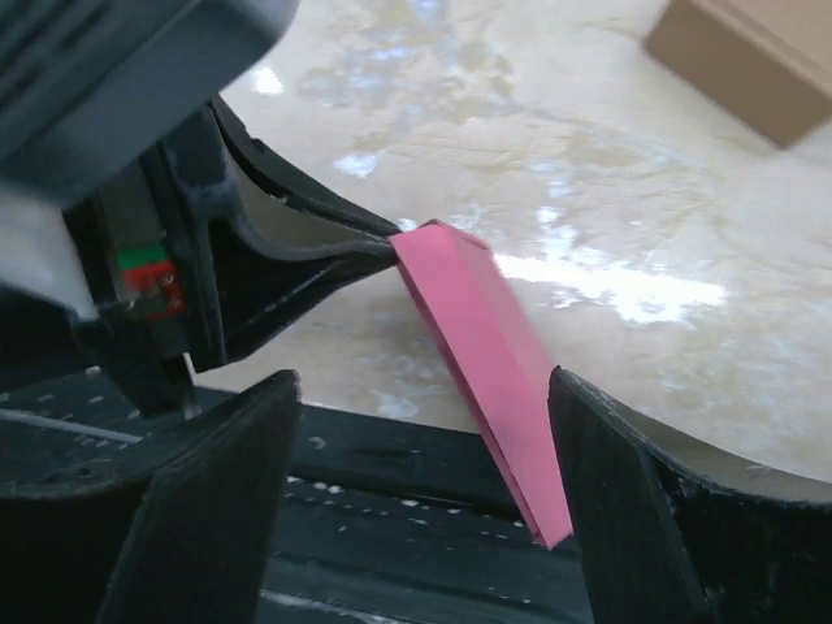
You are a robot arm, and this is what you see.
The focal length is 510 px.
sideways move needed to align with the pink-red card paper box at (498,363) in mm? 29 to the right
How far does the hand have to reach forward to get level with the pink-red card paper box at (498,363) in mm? 30
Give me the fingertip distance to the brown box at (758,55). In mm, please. 220
